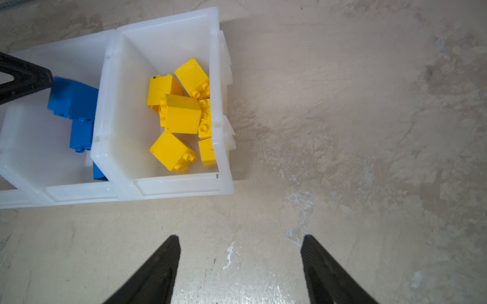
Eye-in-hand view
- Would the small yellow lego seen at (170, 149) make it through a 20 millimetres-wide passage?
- no
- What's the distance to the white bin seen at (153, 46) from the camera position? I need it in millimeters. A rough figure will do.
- Its depth is about 203 millimetres.
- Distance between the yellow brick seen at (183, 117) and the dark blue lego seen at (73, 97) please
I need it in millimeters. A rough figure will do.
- roughly 132 millimetres
